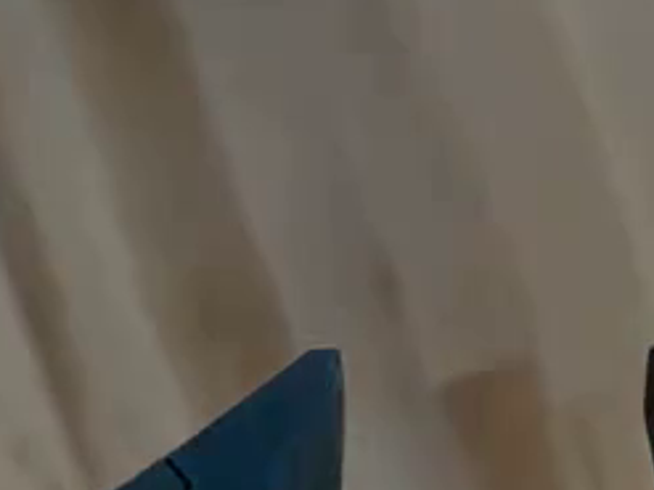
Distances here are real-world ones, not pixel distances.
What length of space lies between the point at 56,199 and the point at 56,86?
41 millimetres

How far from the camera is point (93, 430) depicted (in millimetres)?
319

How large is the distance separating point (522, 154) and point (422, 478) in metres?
0.126

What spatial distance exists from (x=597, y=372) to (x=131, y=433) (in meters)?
0.173

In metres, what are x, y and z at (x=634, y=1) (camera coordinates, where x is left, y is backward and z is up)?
(-0.117, -0.314, 0.093)

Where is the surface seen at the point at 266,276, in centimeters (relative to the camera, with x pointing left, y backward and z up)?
(2.1, -31.7, -1.1)

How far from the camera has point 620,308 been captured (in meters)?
0.316

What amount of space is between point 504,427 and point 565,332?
0.139 feet

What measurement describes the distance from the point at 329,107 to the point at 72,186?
3.77 inches

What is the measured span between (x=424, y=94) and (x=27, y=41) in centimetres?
14.3

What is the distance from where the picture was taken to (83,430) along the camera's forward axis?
12.56 inches

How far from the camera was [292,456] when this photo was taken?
0.078 metres

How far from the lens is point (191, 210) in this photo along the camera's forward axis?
31.7 centimetres

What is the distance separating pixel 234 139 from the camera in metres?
0.317

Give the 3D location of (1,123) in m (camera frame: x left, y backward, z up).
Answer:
(0.114, -0.318, 0.043)

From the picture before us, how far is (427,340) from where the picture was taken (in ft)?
1.040

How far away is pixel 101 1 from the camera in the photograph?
31.7cm

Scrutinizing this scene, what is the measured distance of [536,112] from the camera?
31.5cm
